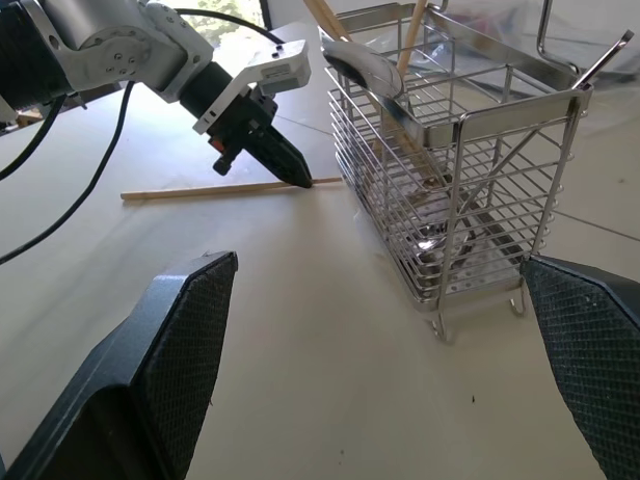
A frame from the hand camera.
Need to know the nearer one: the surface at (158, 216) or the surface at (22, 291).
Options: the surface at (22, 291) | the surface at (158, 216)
the surface at (22, 291)

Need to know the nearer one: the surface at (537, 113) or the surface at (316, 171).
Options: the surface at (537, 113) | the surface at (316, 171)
the surface at (537, 113)

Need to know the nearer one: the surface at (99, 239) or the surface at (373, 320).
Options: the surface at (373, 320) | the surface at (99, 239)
the surface at (373, 320)

